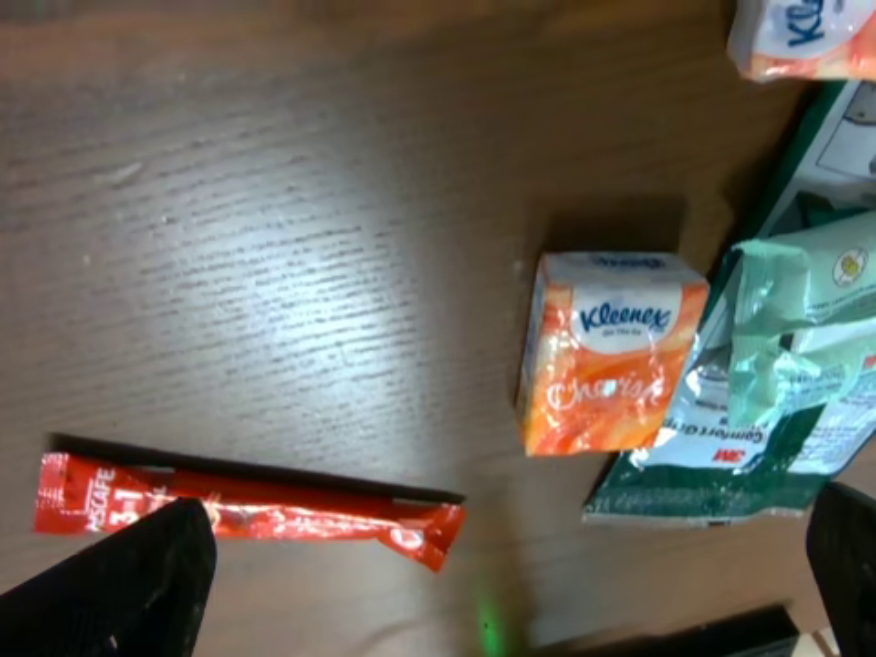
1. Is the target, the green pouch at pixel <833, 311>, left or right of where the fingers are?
right
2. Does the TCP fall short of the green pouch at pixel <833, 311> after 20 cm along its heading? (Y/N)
N
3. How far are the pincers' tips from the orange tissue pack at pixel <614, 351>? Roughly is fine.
11 cm
